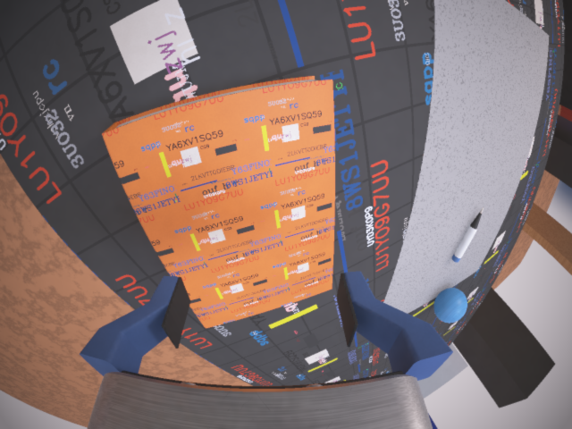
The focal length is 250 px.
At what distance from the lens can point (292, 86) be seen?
112 millimetres

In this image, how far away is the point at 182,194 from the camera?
12.6 cm

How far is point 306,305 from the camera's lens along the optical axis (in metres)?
0.26

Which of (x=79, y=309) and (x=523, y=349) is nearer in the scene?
(x=79, y=309)

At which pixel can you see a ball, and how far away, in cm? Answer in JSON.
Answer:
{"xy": [450, 305], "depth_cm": 36.1}

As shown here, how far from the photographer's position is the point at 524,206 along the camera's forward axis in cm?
38.5

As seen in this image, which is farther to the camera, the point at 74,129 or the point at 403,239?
the point at 403,239

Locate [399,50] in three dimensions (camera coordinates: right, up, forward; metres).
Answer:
(0.077, 0.112, 0.137)

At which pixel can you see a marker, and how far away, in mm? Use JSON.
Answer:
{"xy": [466, 238], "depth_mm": 304}

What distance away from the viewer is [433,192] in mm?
230

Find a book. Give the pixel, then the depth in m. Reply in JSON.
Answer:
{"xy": [236, 193], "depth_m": 0.136}

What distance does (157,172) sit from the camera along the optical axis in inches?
4.50

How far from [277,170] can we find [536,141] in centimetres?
46.3

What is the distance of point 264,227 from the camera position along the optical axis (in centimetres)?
15.5

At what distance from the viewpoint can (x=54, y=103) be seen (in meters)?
0.09

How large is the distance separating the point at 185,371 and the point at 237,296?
6.303ft

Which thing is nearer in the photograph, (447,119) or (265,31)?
(265,31)

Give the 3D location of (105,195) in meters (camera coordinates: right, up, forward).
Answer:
(-0.113, 0.012, 0.131)

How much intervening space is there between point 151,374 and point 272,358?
6.063 ft

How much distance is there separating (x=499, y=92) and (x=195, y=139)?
0.30 metres
